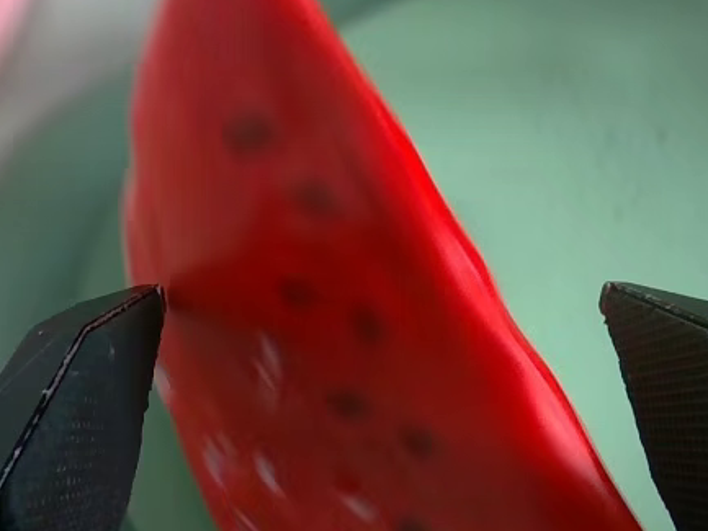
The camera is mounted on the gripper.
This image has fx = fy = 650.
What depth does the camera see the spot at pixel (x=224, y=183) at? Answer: 8.3cm
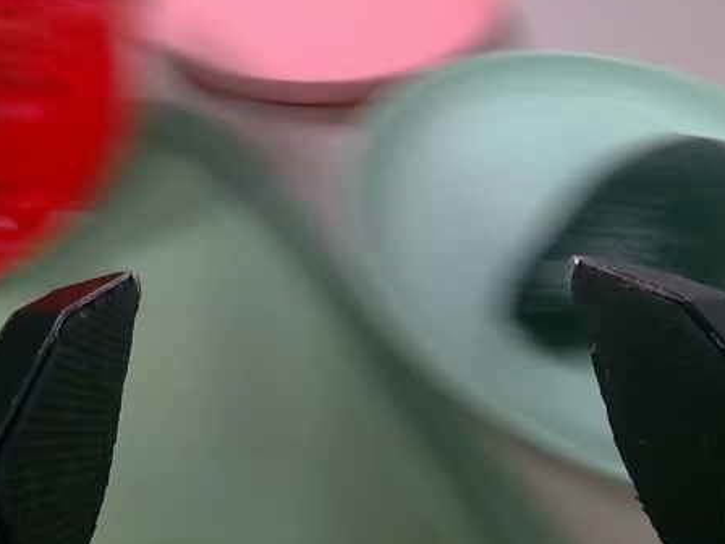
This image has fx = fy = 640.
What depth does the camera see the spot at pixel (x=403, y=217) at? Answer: 22.0cm
